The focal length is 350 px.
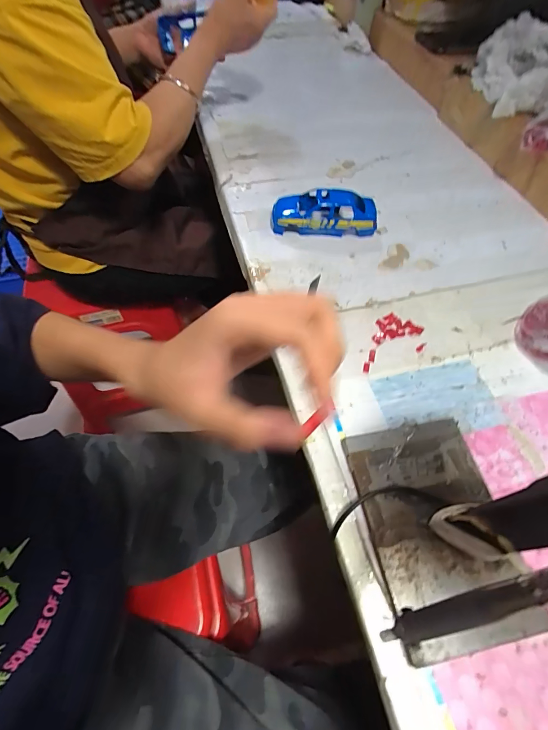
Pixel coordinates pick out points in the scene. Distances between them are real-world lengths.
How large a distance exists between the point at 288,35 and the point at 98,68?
1.960ft

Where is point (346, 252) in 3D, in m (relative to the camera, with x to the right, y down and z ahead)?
(0.086, -0.134, 0.414)

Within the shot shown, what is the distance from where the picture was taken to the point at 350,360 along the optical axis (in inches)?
13.49

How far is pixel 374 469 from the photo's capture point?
0.27 metres

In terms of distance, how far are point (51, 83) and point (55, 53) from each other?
0.03 meters

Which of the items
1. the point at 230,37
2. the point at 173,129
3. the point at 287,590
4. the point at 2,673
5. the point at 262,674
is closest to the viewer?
the point at 2,673

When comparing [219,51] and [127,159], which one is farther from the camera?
[219,51]

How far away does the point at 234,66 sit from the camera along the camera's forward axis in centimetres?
68.7

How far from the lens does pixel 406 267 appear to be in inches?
15.99

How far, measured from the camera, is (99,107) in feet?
1.28

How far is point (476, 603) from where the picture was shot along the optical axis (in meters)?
0.14

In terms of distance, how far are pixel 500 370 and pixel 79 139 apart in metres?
0.52

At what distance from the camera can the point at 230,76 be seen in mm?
659

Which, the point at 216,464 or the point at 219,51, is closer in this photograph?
the point at 216,464

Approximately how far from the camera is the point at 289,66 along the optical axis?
2.398 ft

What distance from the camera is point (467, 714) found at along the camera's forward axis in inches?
8.19

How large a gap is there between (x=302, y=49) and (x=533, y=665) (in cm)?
102.5

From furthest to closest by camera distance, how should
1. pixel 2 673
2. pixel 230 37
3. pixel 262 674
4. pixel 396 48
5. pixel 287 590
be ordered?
pixel 287 590
pixel 396 48
pixel 230 37
pixel 262 674
pixel 2 673

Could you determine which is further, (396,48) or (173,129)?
(396,48)

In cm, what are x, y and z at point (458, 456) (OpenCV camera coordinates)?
(14.9, 7.4, 28.0)

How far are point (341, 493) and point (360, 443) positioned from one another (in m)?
0.04

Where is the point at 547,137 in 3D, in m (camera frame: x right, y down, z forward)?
(0.342, -0.285, 0.434)

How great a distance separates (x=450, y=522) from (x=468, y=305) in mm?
247
